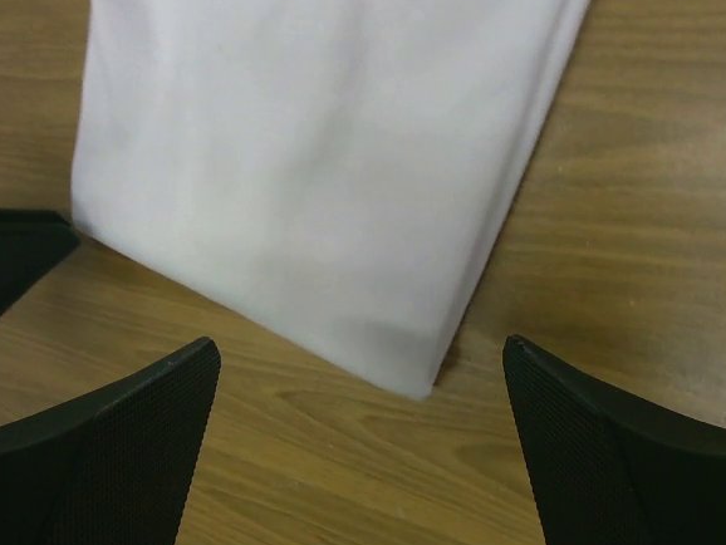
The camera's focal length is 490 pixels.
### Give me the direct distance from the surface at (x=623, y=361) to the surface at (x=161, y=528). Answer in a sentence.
They're about 153 mm apart.

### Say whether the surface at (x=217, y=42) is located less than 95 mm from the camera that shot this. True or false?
False.

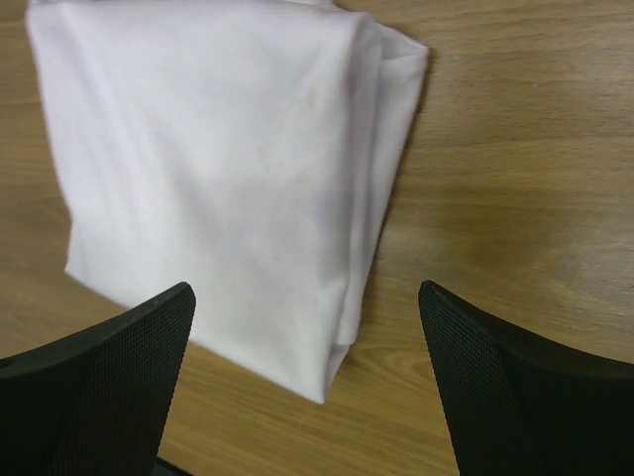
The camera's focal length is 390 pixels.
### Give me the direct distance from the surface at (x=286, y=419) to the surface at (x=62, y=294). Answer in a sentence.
They're about 244 mm apart.

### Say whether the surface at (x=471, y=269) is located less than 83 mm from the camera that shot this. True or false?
False.

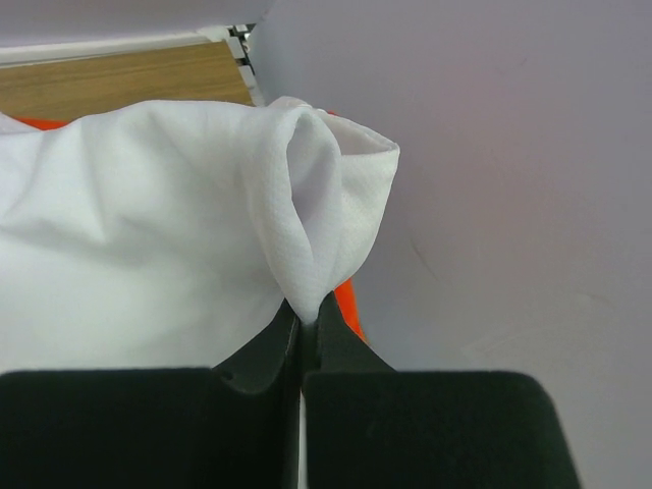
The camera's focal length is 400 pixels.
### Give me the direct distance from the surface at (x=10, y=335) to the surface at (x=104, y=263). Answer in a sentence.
They're about 50 mm apart.

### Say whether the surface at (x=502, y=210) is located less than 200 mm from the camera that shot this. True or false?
False.

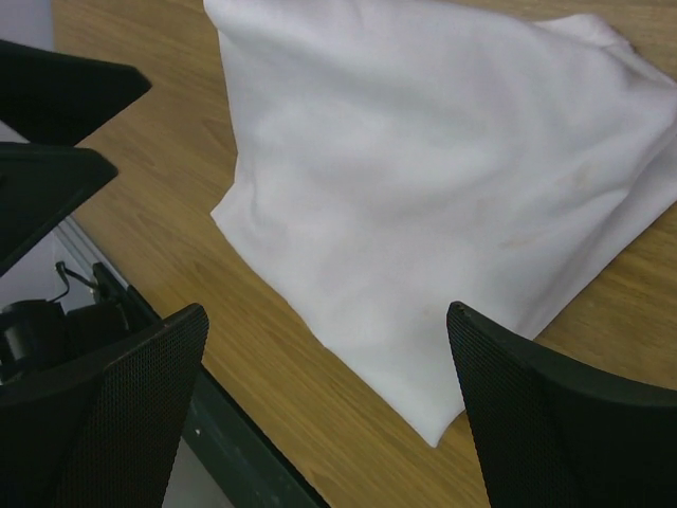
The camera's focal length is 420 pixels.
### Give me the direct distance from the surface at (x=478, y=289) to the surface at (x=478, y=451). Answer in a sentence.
They're about 86 mm apart.

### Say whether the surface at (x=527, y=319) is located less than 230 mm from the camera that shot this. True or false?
True.

